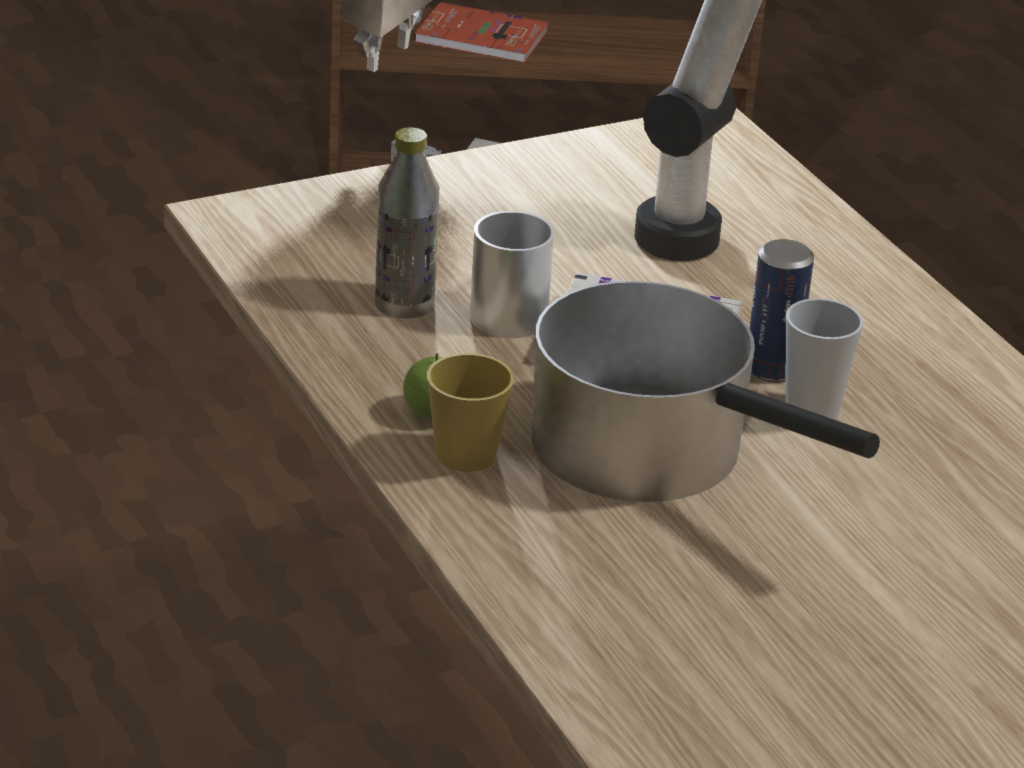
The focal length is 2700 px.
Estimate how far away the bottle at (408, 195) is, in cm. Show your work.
Physical size ~ 19.5 cm
Endpoints: (403, 317), (411, 128)
Size in pixels = sqrt((411 - 403)**2 + (317 - 128)**2) = 189 px
Depth = focal length * physical size / size in pixels = 2700 * 19.5 / 189 = 278.6 cm
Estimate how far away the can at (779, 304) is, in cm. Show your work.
Physical size ~ 14.1 cm
Endpoints: (770, 381), (788, 239)
Size in pixels = sqrt((788 - 770)**2 + (381 - 239)**2) = 143 px
Depth = focal length * physical size / size in pixels = 2700 * 14.1 / 143 = 266.2 cm
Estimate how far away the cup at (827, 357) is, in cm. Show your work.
Physical size ~ 6.2 cm
Endpoints: (786, 346), (851, 364)
Size in pixels = sqrt((851 - 786)**2 + (364 - 346)**2) = 67 px
Depth = focal length * physical size / size in pixels = 2700 * 6.2 / 67 = 249.9 cm
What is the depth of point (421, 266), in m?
2.659
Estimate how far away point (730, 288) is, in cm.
277.0
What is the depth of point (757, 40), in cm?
432.4
